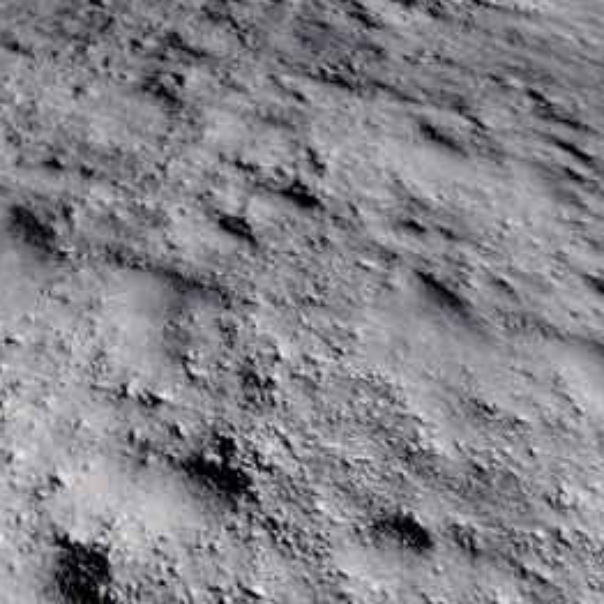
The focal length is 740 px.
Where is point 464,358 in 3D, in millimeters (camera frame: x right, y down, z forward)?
(1504, 491, 6620)

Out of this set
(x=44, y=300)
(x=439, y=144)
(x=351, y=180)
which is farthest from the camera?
(x=439, y=144)

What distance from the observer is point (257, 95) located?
1114 centimetres

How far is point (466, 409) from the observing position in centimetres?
610

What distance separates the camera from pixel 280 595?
4685mm

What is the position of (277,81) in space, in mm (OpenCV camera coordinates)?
(-334, -3568, 11712)

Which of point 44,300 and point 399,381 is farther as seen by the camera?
point 44,300

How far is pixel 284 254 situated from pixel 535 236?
311cm

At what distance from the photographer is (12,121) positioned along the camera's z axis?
31.2 ft

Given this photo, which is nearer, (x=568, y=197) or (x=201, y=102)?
(x=568, y=197)

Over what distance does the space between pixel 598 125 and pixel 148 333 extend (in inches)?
348

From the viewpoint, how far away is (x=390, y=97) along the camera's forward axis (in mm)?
11692

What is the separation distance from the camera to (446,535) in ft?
16.7

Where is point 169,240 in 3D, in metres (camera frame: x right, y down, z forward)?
(-1.28, -0.65, 7.68)

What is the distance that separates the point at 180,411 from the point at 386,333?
2004mm

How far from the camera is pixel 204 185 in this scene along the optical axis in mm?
8672

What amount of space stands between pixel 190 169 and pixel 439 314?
3.66m

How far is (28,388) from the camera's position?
5.89m

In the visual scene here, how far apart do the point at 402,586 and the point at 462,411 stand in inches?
67.3

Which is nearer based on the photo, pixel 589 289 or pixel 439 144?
pixel 589 289

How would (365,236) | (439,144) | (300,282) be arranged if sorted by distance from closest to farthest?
(300,282) < (365,236) < (439,144)

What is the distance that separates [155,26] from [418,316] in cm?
888

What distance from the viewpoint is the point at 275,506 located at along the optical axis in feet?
17.1
